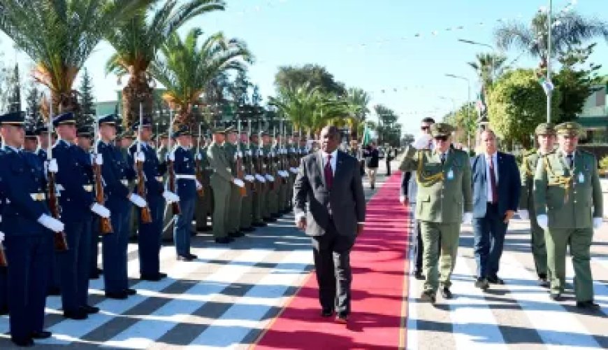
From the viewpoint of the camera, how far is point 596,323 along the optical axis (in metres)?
6.24

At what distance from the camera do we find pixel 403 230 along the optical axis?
42.0 ft

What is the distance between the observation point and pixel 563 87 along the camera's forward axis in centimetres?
3925

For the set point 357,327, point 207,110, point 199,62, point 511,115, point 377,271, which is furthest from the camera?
point 207,110

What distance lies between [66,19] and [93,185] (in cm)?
824

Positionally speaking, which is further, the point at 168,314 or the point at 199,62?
the point at 199,62

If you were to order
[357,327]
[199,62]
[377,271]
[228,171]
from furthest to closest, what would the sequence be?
[199,62] → [228,171] → [377,271] → [357,327]

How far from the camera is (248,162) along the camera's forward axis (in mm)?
12703

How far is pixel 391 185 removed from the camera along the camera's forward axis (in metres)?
26.5

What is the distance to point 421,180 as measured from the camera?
23.4 feet

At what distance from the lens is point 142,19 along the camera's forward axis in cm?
1672

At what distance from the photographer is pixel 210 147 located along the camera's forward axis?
11117 millimetres

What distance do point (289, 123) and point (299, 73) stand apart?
3423 cm

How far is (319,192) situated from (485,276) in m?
2.69

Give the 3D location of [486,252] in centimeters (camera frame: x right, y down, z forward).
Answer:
(219, 93, 773)

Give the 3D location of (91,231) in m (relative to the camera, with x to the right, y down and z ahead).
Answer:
(-2.26, 0.60, 6.85)

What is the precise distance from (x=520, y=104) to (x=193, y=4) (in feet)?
51.7

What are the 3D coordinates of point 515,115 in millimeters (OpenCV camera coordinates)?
(9058, -2560, 27594)

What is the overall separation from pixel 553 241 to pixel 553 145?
1.21 metres

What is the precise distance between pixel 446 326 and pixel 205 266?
4.00 m

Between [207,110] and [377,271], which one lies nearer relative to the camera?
[377,271]

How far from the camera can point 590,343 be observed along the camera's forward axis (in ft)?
18.4

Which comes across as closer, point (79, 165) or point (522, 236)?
point (79, 165)
